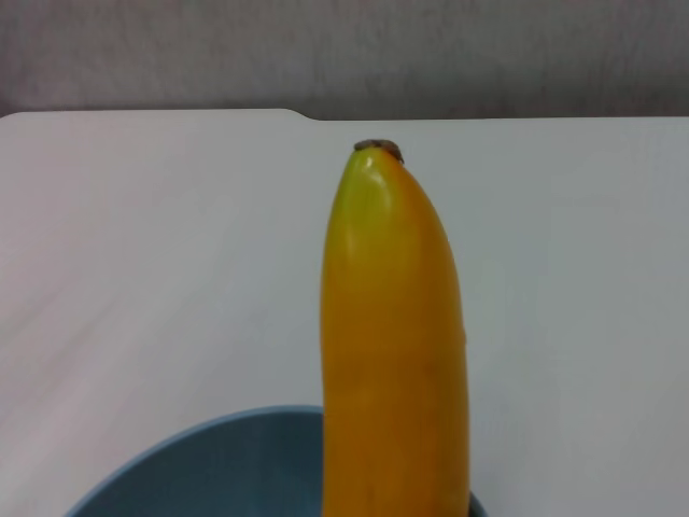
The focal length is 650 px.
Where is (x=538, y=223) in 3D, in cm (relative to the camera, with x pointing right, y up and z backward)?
(11.2, 2.2, -39.3)

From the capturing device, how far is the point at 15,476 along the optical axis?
320 millimetres

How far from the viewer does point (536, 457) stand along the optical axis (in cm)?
26.6

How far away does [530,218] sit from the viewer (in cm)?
39.9

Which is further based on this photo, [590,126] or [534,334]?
[590,126]

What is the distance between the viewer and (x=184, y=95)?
2.216ft

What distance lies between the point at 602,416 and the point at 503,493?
0.056 metres

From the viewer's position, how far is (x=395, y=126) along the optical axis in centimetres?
54.2

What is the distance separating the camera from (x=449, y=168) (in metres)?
0.468

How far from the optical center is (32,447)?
0.334 metres

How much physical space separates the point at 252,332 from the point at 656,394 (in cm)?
20.6

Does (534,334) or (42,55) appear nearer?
(534,334)

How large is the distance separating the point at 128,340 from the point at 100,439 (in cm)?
7.4

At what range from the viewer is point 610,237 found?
14.45 inches

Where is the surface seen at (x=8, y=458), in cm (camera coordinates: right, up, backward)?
(-17.3, -10.0, -33.1)

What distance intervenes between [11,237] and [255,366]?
301mm

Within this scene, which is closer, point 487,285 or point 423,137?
point 487,285
